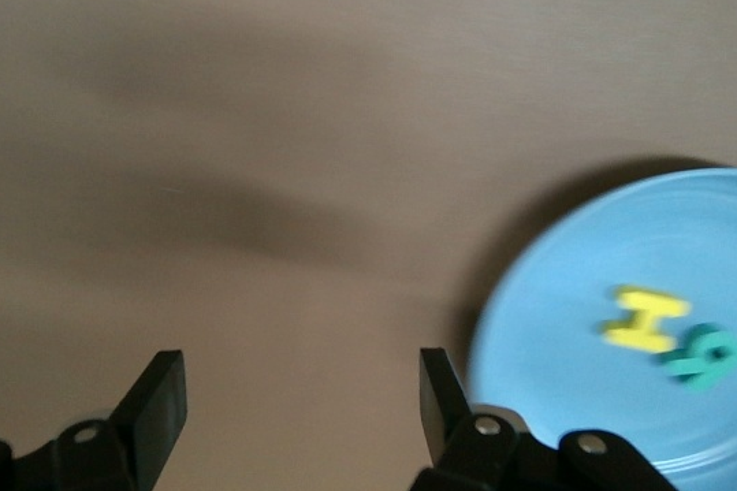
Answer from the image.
1. Identify whether the blue plate at (580, 308) is left or right of the gripper in the image.
right
2. What's the along-axis gap between the gripper tips and the blue plate at (580, 308)?
about 9.3 centimetres
